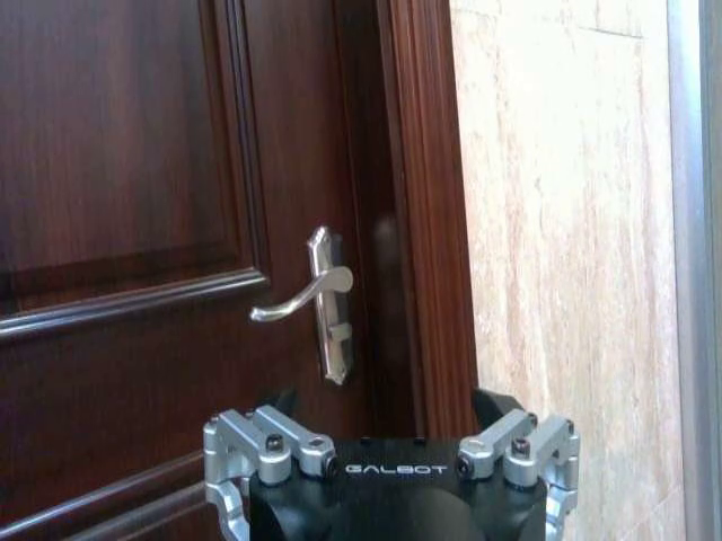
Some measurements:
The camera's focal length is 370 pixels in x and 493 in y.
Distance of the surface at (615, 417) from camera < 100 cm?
Yep
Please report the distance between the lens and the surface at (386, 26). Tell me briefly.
Around 38.9 cm.
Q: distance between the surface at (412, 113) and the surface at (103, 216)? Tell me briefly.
I get 32.5 cm.
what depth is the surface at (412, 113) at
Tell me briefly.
Roughly 38.8 cm from the viewpoint.
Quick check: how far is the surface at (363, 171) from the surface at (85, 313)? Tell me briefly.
31.3 cm
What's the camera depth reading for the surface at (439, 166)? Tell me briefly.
39.7 cm, roughly.
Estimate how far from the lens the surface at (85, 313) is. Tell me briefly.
36.1 cm, roughly.
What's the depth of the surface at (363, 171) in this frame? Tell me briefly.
44.4 cm, roughly.
